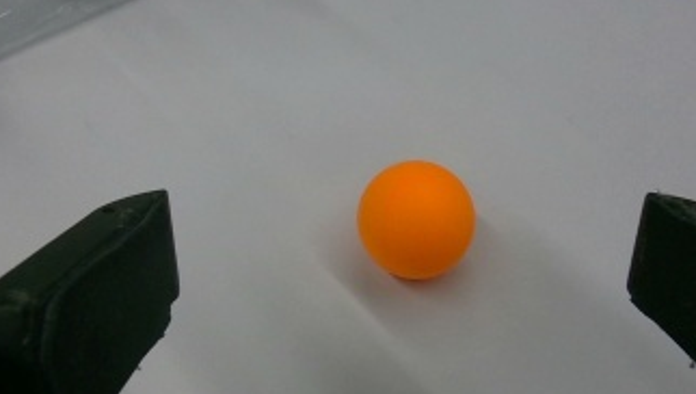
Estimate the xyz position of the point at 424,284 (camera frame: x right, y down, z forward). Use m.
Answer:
(0.028, 0.031, 0.168)

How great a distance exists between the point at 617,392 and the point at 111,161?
0.207 m

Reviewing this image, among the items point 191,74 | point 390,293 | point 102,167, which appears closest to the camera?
point 390,293

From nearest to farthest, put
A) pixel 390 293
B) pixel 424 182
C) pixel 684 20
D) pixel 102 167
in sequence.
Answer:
pixel 424 182 → pixel 390 293 → pixel 102 167 → pixel 684 20

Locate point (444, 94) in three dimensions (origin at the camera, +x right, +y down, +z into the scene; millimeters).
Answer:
(46, -49, 219)

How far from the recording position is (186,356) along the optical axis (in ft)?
0.513

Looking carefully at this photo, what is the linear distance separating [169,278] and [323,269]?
0.094 m

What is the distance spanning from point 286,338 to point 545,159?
0.129 m

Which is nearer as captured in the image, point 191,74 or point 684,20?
point 191,74

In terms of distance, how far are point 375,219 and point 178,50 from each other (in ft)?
0.492

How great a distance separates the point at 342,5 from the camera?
0.837 feet

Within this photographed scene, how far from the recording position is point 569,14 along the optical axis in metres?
0.251

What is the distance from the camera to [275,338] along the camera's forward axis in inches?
6.25

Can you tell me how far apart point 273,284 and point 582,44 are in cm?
19.7

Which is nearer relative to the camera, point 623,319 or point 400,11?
point 623,319

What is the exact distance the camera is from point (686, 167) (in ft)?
0.640

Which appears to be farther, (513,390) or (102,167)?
(102,167)

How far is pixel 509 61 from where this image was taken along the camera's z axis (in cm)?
23.1

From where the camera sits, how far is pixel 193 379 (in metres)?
0.152

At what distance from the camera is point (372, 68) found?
8.97 inches

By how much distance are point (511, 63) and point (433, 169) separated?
0.111 m

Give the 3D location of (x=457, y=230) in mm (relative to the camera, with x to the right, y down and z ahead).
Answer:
(34, 10, 144)

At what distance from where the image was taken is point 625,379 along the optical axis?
15.1cm
